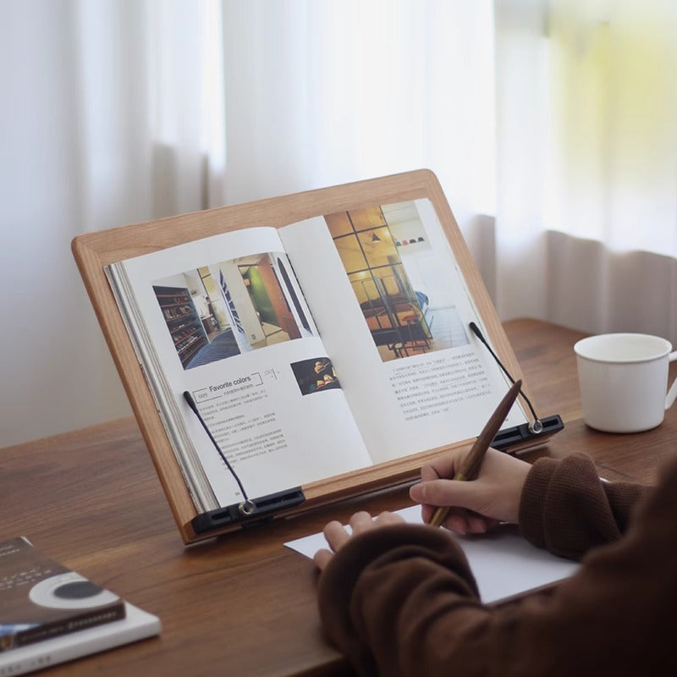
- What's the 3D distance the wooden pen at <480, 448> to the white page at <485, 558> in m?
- 0.10 m
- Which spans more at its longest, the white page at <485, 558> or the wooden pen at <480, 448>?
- the white page
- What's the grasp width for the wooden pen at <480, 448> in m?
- 0.01 m
